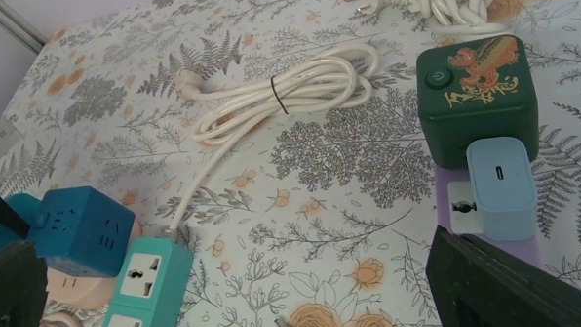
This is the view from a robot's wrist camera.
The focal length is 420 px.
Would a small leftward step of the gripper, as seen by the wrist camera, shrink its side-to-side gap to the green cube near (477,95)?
no
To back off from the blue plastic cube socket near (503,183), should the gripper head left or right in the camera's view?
left
